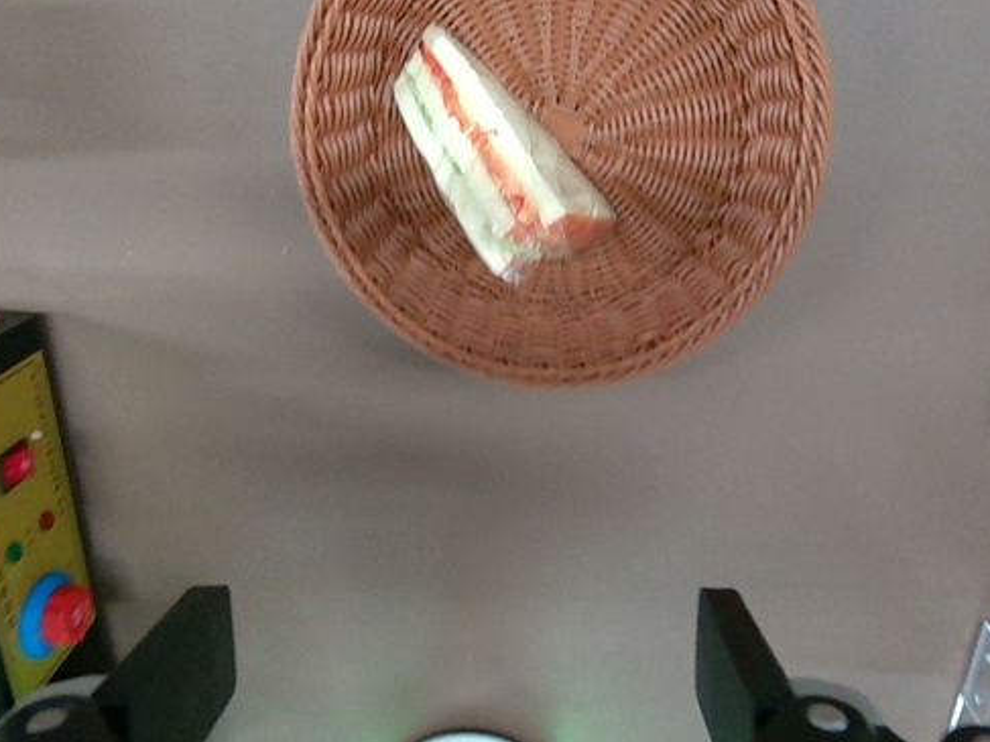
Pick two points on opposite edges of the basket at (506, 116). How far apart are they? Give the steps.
Real size ≈ 28.8 cm
Edge pixels: (291, 116), (830, 116)
Apparent size = 830 - 291 = 539 px
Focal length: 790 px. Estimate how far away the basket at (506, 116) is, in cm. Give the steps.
Distance from the camera = focal length * real size / apparent size = 790 * 28.8 / 539 = 42.2 cm
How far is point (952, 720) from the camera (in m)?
0.646
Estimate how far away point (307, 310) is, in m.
0.529
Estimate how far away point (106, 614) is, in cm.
63.6
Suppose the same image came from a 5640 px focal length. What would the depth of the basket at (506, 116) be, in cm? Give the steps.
Distance from the camera = focal length * real size / apparent size = 5640 * 28.8 / 539 = 301.4 cm
